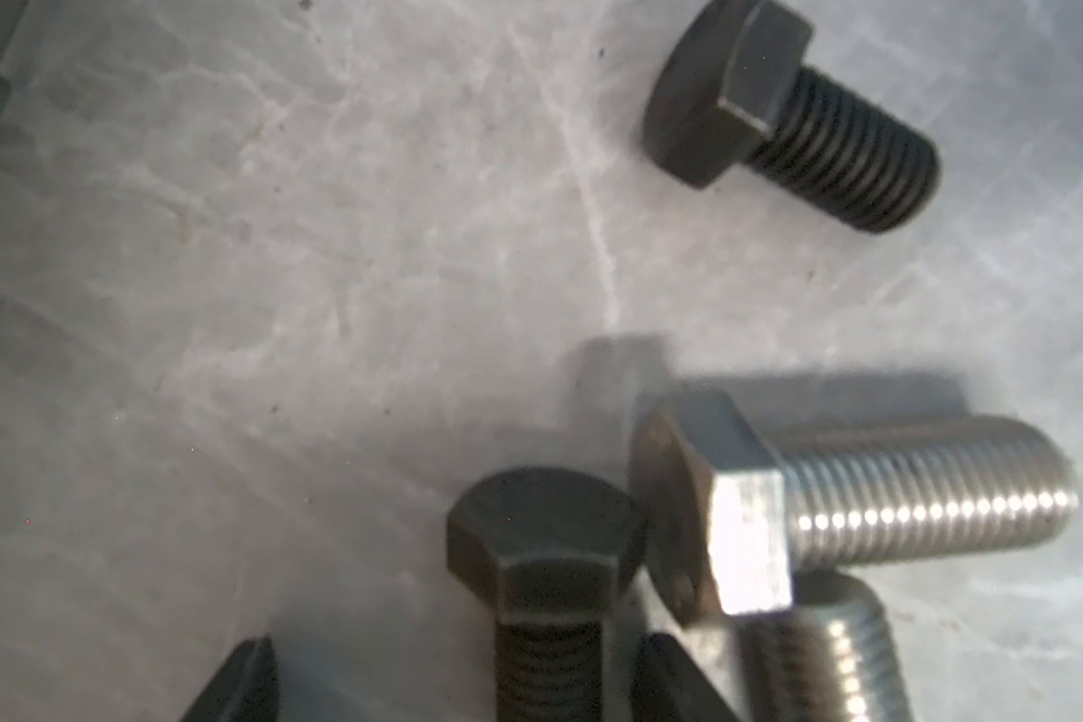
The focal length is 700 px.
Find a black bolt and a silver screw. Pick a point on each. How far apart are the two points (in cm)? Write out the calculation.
Black bolt: pixel (542, 530), depth ≈ 8.1 cm
Silver screw: pixel (814, 499), depth ≈ 8.1 cm
Difference across the image ≈ 3.2 cm
Depth difference = 8.1 - 8.1 = 0.0 cm
Distance = √(difference across the image² + depth difference²) = √(3.2² + 0.0²) = 3.2 cm
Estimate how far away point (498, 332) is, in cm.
9.9
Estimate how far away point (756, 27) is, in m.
0.078
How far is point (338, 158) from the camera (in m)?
0.100
